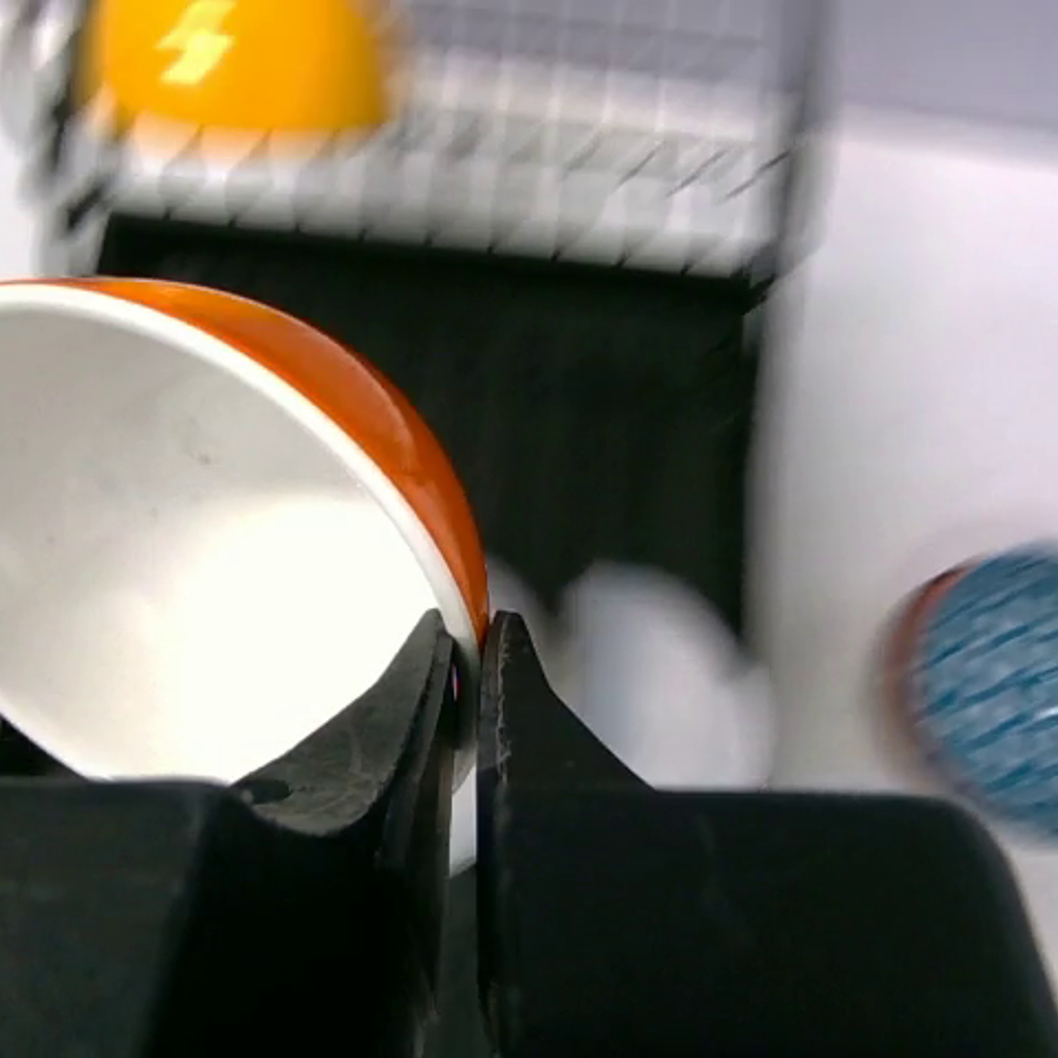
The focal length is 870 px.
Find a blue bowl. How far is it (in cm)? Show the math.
Position in the image: (1039, 695)
Endpoints: (1035, 543), (1035, 845)
Span in pixels = 845 - 543 = 302 px
Physical span: about 11.9 cm
Distance from the camera = focal length * physical span / span in pixels = 870 * 11.9 / 302 = 34.3 cm
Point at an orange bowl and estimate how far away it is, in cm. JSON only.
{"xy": [157, 552], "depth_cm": 18.0}
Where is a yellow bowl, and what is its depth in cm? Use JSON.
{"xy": [234, 56], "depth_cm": 27.0}
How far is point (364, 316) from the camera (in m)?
0.412
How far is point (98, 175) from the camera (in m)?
0.302
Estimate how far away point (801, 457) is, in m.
0.448
